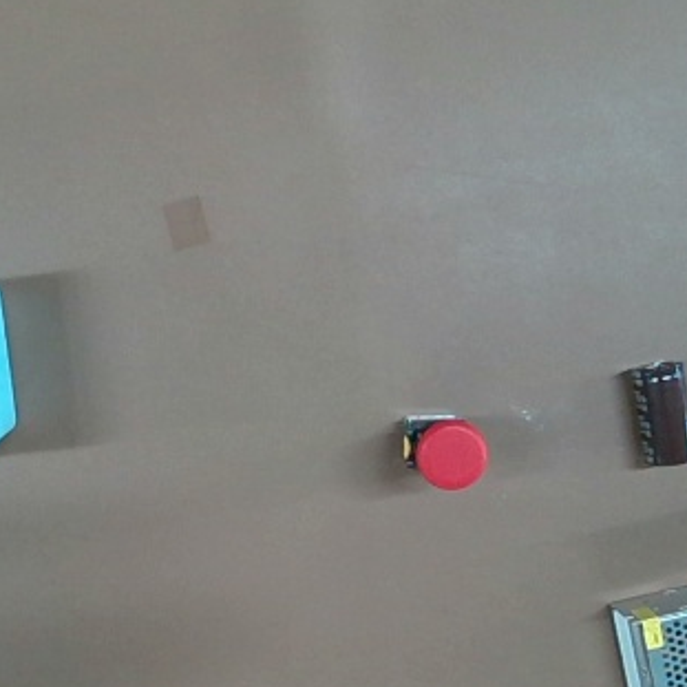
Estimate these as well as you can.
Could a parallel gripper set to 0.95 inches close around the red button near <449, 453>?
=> No.
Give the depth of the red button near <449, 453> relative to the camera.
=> Approximately 471 millimetres.
